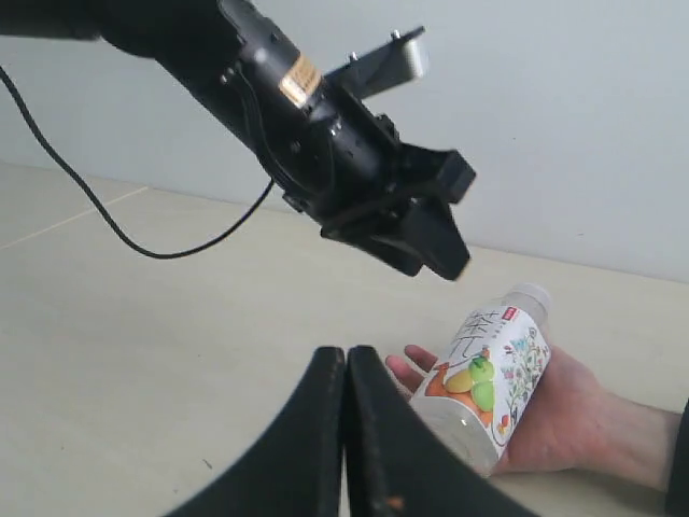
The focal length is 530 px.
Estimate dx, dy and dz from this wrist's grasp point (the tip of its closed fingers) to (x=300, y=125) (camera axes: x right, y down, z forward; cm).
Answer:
(-2.6, -10.0, 19.4)

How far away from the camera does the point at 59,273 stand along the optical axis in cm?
79.2

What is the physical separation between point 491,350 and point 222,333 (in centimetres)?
36.3

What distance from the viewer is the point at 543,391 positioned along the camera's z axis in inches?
15.67

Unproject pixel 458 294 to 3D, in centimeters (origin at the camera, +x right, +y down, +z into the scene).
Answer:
(14.7, 7.3, 67.7)

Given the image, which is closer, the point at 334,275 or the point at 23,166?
the point at 334,275

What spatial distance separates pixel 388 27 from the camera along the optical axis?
71.2 cm

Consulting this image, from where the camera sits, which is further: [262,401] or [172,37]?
[262,401]

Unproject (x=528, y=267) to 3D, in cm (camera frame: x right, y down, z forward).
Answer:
(25.2, 4.1, 72.5)

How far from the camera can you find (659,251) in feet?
2.186

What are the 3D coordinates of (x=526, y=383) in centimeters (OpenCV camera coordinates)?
(12.8, 10.2, 37.2)

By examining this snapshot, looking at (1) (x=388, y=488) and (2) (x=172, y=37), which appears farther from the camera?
(2) (x=172, y=37)

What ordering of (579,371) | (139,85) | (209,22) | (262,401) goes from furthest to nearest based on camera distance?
1. (139,85)
2. (262,401)
3. (579,371)
4. (209,22)

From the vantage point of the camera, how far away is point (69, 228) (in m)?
0.937

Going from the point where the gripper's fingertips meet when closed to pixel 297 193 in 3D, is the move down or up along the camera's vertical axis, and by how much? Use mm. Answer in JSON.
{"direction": "up", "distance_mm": 62}

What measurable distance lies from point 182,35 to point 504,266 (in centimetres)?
55.8

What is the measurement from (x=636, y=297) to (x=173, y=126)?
0.806 meters

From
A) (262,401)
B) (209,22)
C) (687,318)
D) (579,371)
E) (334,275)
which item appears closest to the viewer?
(209,22)

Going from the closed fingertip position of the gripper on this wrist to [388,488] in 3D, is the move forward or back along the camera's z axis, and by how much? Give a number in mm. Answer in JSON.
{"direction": "back", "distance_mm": 54}

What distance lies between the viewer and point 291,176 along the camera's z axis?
1.066 ft

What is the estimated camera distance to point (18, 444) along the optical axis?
1.624 ft

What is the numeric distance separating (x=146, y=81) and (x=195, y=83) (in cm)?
74.9

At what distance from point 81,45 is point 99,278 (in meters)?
0.511

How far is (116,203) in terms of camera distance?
40.90 inches

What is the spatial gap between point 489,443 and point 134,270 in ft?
1.996

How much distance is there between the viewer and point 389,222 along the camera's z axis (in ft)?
1.110

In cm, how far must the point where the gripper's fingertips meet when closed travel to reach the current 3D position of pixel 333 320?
52.5
